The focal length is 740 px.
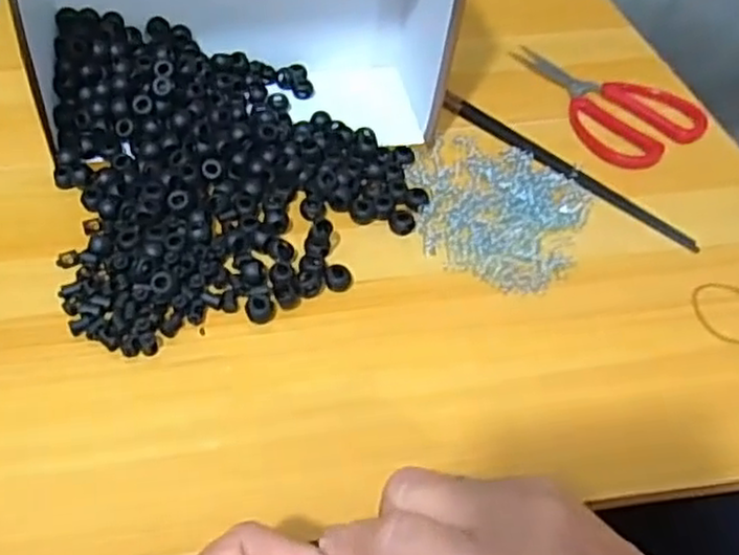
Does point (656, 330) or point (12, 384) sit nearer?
point (12, 384)

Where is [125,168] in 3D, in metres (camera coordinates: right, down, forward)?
(-0.178, -0.080, 0.516)

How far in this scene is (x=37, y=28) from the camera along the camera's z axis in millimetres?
522

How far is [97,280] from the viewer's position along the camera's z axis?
17.95 inches

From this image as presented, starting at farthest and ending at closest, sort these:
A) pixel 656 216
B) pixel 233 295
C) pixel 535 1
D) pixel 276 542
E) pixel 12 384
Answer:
pixel 535 1 > pixel 656 216 > pixel 233 295 > pixel 12 384 > pixel 276 542

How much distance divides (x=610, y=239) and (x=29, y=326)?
387mm

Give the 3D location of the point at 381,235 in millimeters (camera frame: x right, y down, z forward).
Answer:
(7, -30, 517)

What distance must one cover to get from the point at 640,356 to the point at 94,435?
0.325 m

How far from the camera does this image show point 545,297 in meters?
0.495

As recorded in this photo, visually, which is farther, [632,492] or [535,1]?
[535,1]

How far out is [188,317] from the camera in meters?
0.450

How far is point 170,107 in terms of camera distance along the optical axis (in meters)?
0.534

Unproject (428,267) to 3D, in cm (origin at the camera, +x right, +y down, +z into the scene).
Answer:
(3.8, -0.8, 50.4)

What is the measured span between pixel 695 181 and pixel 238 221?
1.120 ft

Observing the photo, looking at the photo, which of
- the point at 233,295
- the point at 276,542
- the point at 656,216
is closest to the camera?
the point at 276,542

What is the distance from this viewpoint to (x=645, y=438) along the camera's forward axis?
442 mm

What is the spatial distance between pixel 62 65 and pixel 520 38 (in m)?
0.419

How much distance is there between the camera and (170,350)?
440 mm

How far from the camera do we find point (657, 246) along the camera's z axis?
537mm

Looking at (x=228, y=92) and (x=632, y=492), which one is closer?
(x=632, y=492)

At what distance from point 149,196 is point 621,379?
31.8 cm

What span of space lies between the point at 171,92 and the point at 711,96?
33.63 inches

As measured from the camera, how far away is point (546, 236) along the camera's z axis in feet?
1.730
